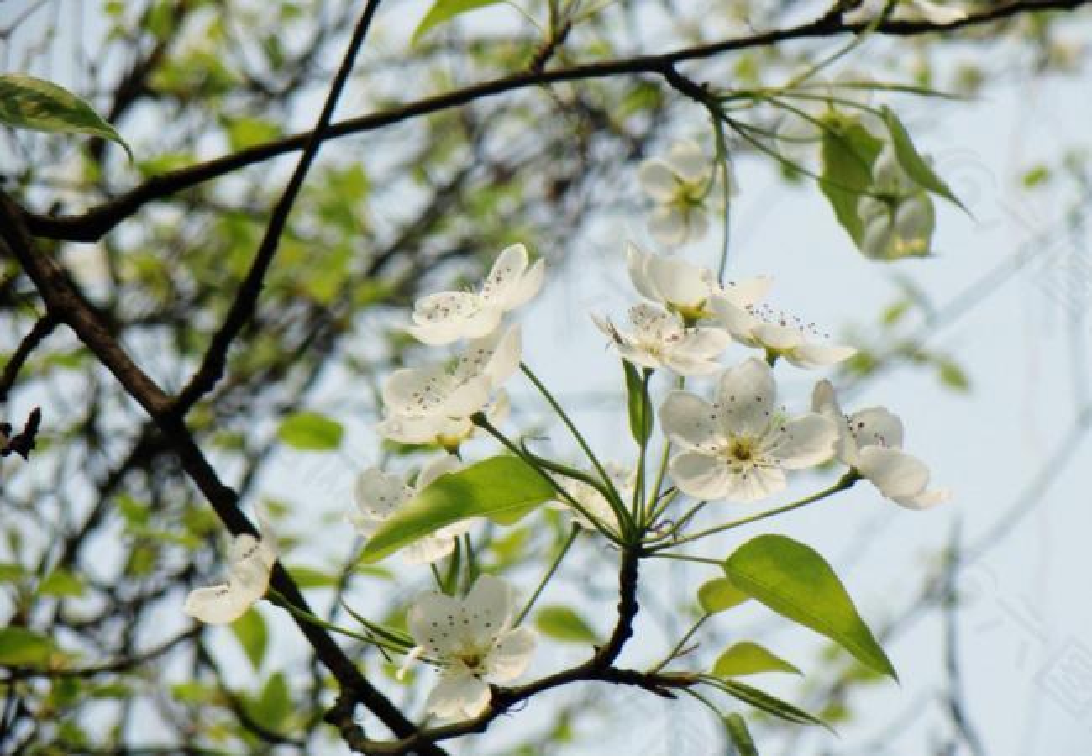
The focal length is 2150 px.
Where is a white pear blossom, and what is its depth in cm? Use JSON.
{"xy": [741, 437], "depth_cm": 39.6}
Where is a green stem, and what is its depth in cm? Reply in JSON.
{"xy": [770, 513], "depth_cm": 37.6}
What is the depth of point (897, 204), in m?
0.497
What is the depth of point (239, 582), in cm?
40.4
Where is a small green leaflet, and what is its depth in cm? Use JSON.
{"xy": [462, 501], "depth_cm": 38.1}
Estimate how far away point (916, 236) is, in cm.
49.7
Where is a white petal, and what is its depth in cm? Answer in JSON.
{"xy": [894, 472], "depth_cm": 39.2}
